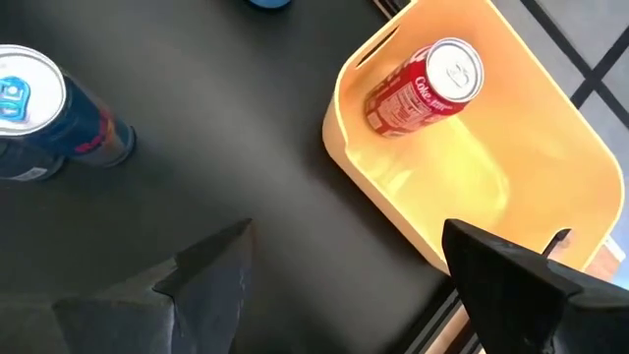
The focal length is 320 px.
| farther object (pixel (x=394, y=81) | pixel (x=244, y=89)) | pixel (x=244, y=89) |
| depth of the bin @ (x=511, y=187) | 15.5 inches |
| 3D distance between pixel (x=593, y=64) and the bin @ (x=511, y=187) | 67.3 inches |
| front-most of pixel (x=278, y=143), pixel (x=593, y=64) | pixel (x=278, y=143) |
| direct distance pixel (x=461, y=282)–pixel (x=278, y=143) | 10.9 inches |
| distance camera to pixel (x=160, y=128) | 12.7 inches |
| depth at pixel (x=461, y=282) | 3.7 inches |
